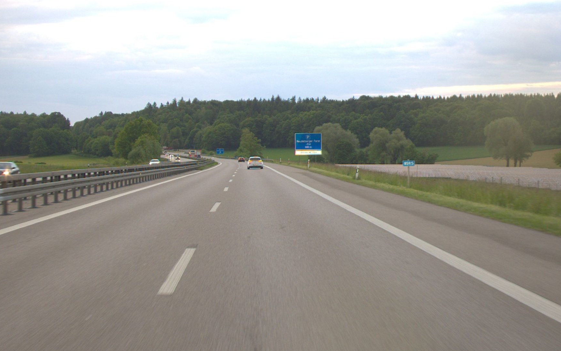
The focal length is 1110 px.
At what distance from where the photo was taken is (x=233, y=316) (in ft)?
35.7

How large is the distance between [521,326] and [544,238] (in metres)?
11.5

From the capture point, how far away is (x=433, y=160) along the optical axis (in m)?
52.0

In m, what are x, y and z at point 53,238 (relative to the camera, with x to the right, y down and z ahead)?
(-4.30, 1.18, 20.97)

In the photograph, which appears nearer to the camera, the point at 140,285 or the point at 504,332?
the point at 504,332

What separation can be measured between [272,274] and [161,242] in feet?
18.7

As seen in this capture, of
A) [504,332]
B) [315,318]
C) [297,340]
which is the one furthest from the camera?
[315,318]

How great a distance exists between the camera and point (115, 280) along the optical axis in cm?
1388

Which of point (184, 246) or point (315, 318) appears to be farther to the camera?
point (184, 246)

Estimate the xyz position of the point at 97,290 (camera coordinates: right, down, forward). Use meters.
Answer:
(-2.13, 1.33, 12.91)

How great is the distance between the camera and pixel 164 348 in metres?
9.01

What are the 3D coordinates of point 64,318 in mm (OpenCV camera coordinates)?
(-2072, 1365, 10642)

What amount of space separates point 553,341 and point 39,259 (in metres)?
9.38

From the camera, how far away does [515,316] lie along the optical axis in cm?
1093

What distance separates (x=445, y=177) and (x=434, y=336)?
40.8 meters

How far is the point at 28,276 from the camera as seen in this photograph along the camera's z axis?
14.3m

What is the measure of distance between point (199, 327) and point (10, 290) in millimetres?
3514

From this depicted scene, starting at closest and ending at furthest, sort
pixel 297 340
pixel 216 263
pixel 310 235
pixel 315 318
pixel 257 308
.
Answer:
pixel 297 340 < pixel 315 318 < pixel 257 308 < pixel 216 263 < pixel 310 235

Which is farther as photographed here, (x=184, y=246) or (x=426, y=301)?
(x=184, y=246)

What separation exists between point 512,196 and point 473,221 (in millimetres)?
8394

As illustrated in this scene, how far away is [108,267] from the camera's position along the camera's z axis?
1548 centimetres

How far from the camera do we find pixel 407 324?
10.3 metres

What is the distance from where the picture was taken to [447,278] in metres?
14.3
